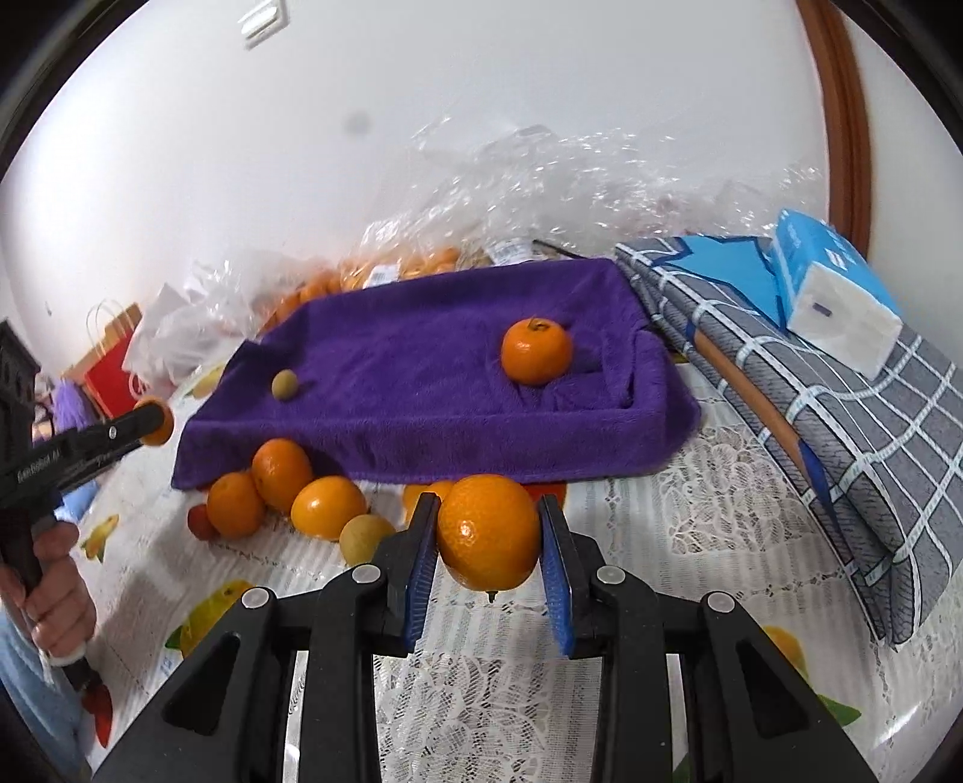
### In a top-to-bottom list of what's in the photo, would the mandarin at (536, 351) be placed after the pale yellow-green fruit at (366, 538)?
No

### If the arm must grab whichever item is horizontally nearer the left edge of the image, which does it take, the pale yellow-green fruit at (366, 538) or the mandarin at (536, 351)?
The pale yellow-green fruit

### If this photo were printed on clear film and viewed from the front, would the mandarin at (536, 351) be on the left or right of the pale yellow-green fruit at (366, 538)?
Right

